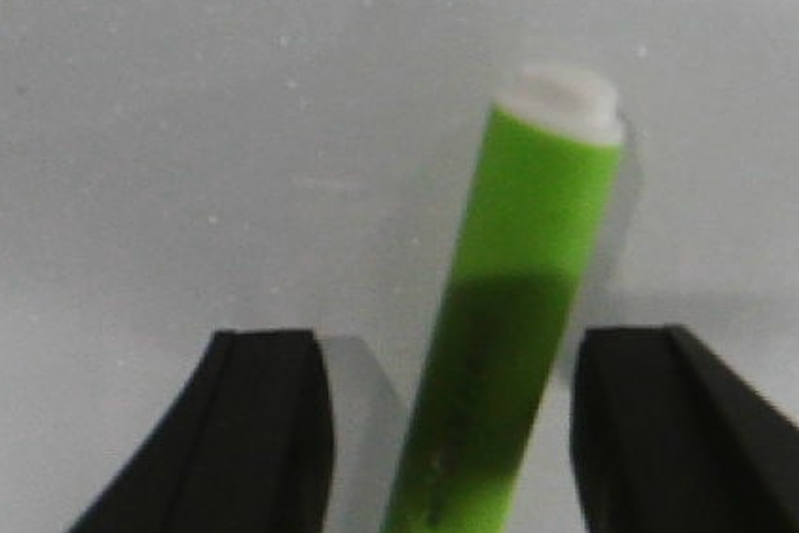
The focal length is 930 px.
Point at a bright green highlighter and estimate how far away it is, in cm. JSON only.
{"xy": [553, 139], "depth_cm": 10.7}
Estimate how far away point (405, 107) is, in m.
0.117
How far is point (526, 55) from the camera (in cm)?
11.4
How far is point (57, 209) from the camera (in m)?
0.126
